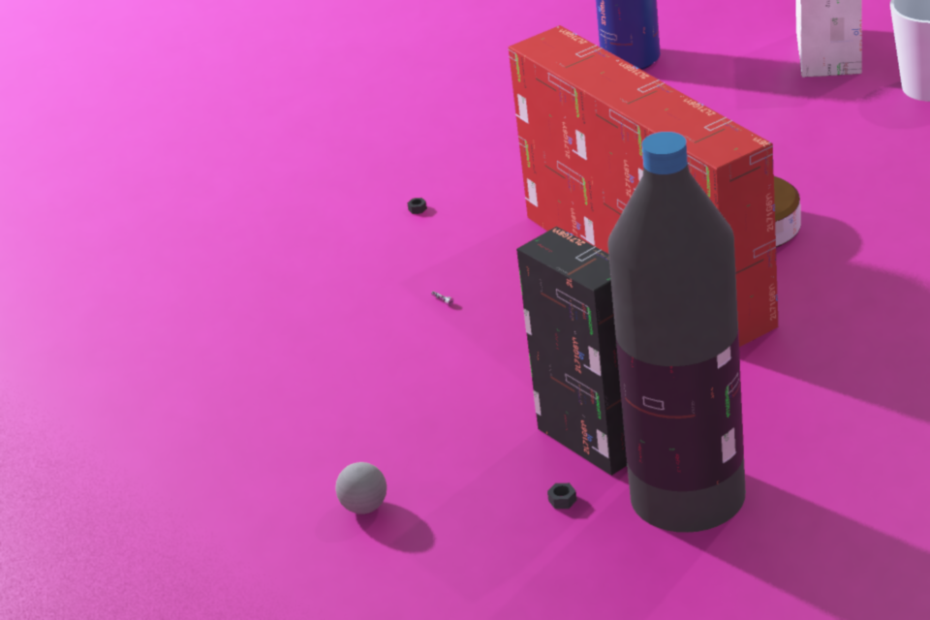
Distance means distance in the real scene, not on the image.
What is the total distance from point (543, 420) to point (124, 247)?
523 mm

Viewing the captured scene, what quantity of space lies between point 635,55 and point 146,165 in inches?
20.21

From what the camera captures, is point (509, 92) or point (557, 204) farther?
point (509, 92)

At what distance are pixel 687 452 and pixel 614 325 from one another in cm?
11.1

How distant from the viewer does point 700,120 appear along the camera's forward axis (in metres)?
1.65

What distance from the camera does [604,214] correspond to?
176.4 cm

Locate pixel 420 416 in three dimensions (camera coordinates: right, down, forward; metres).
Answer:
(-0.036, 0.087, 1.663)

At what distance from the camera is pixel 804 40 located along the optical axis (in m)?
2.03

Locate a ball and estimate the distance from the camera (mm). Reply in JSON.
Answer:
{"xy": [361, 487], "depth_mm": 1544}

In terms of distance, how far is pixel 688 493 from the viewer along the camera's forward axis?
1.49 meters

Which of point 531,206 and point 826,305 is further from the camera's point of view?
point 531,206

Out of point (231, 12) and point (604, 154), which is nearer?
point (604, 154)

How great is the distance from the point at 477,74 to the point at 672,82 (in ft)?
0.69

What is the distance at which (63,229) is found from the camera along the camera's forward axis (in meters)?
1.98

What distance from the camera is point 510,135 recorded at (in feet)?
6.64

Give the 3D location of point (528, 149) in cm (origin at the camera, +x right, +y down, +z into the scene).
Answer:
(5.8, -14.6, 183.7)

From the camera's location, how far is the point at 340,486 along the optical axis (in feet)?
5.09

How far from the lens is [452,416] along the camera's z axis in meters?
1.66
